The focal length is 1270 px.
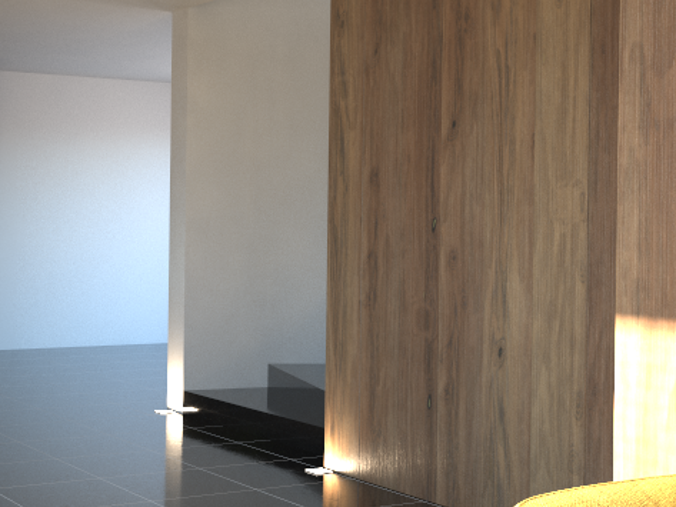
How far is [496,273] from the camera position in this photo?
5575mm

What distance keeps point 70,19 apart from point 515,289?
15.0 feet

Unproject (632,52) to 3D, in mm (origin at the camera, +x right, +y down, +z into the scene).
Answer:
(877, -605, 3879)

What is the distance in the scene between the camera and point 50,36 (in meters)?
9.62

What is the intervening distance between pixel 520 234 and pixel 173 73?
12.3 ft

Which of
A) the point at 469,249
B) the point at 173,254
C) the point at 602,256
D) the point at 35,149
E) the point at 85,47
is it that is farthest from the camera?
the point at 35,149

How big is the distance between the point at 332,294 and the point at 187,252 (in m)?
2.03

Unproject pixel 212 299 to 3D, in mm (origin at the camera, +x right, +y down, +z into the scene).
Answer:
(-843, 306, 8453)

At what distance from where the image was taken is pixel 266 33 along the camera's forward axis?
8.57 m

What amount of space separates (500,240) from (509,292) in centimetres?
23

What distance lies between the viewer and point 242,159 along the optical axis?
8.52 m

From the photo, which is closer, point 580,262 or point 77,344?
point 580,262

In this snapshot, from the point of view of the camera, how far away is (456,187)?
579 centimetres

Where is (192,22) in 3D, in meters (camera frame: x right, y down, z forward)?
(-0.97, -1.54, 8.33)

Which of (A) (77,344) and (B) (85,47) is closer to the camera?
(B) (85,47)

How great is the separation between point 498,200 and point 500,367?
0.72m

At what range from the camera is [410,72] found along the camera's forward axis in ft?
19.9

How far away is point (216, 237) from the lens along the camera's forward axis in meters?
8.45

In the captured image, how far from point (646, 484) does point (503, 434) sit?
236 centimetres

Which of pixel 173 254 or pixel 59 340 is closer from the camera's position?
pixel 173 254

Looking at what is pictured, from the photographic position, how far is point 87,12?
334 inches

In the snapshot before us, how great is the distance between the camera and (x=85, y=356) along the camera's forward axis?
11.6 meters

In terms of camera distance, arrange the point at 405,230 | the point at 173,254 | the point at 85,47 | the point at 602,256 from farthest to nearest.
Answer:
1. the point at 85,47
2. the point at 173,254
3. the point at 405,230
4. the point at 602,256
